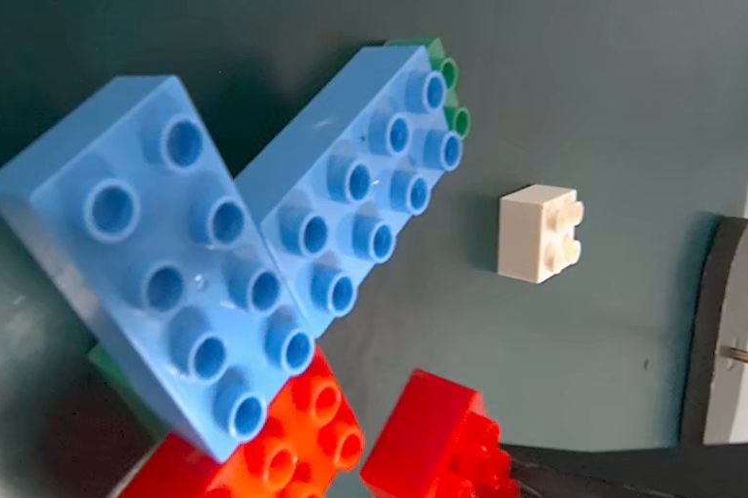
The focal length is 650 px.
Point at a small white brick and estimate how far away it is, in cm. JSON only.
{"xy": [541, 212], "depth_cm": 25.7}
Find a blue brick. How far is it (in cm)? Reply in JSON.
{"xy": [342, 179], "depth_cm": 13.7}
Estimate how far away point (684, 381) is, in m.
0.54
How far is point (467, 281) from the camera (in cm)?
25.8
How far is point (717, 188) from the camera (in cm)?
52.3
